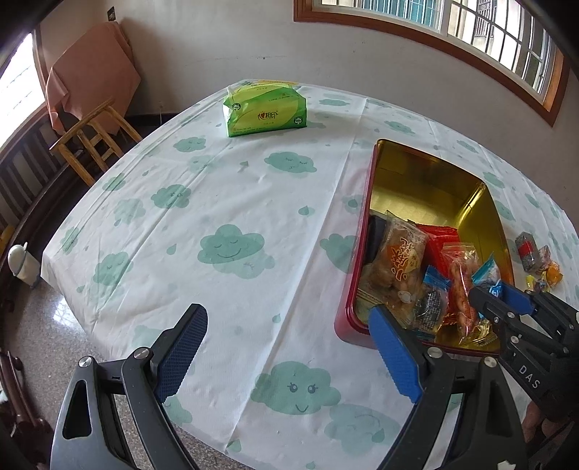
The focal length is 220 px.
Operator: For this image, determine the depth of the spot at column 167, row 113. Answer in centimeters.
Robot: It's about 153.5 cm away.
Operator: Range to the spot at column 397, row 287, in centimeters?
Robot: The camera is 15.2 cm from the spot at column 397, row 287.
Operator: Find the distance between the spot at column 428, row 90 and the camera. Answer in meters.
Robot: Approximately 0.747 m.
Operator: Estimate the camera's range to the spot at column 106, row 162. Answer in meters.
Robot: The spot at column 106, row 162 sits about 0.795 m away.
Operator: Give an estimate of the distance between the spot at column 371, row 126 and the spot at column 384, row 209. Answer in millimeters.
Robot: I'd say 222 mm.
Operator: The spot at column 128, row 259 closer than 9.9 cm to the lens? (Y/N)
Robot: N.
